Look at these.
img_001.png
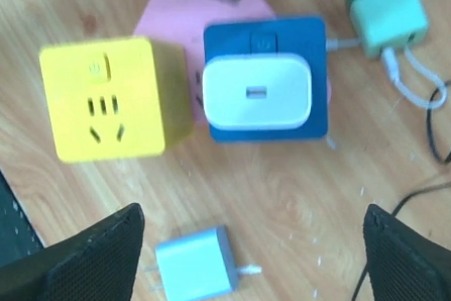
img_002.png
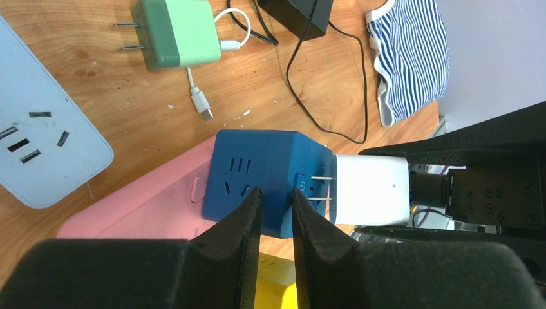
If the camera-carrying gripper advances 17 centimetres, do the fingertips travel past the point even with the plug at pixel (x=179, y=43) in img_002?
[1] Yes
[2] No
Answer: [1]
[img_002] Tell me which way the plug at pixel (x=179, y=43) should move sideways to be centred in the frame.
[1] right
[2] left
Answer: [1]
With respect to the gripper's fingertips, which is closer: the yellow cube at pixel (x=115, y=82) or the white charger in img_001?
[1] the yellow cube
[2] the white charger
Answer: [2]
